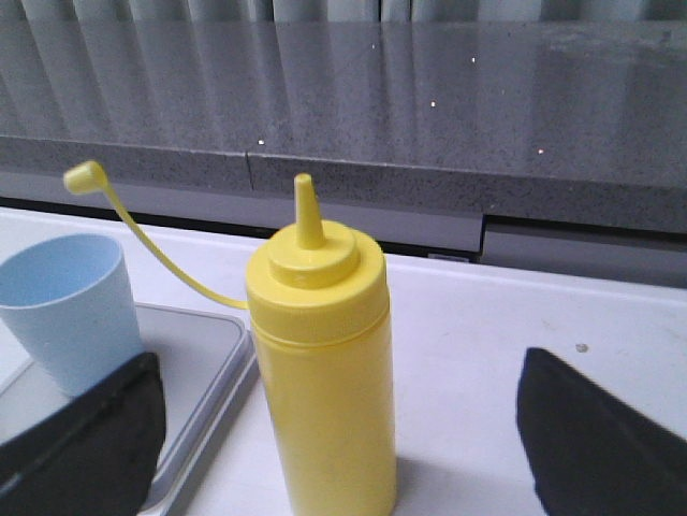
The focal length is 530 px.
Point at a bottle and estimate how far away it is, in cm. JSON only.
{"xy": [316, 280], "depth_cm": 20.7}
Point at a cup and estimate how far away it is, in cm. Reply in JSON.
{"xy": [68, 306], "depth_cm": 28.6}
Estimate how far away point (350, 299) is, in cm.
20.5
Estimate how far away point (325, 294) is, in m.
0.21
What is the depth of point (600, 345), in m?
0.40
